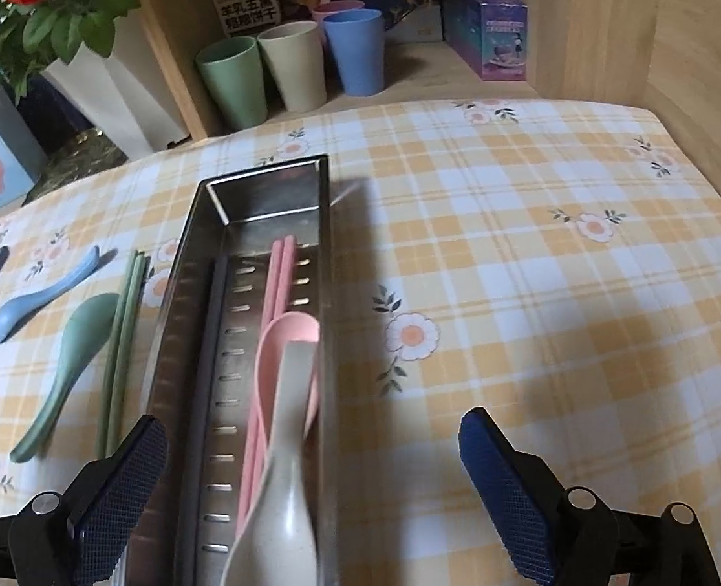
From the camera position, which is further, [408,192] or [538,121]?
[538,121]

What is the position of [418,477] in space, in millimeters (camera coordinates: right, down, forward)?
(29, 85, 171)

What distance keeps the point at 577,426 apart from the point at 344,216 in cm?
20.5

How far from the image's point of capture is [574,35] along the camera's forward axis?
0.317 meters

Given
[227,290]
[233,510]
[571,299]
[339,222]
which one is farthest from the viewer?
[339,222]

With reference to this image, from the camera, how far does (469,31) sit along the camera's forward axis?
444mm

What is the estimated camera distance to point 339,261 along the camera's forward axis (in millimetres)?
258

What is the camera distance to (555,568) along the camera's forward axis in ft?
0.186

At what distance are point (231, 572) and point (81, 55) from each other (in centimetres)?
45.4

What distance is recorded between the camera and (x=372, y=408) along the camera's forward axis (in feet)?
0.639

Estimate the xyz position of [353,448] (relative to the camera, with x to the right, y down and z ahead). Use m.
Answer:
(-0.002, 0.075, 0.183)

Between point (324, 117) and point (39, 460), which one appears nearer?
point (39, 460)

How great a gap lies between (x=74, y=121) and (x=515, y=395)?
784mm

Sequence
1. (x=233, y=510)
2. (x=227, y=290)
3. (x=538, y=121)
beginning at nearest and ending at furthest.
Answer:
1. (x=233, y=510)
2. (x=227, y=290)
3. (x=538, y=121)

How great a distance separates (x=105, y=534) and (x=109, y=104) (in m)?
0.456

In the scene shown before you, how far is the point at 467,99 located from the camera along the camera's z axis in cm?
38.8

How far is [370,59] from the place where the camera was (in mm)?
414

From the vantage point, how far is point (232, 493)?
171 mm

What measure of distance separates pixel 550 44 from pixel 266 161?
0.355 metres

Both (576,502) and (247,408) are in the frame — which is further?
(247,408)

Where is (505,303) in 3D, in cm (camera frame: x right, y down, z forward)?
(8.6, 0.5, 22.5)

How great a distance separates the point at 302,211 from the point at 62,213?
0.304 m

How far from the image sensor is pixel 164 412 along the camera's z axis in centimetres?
17.4
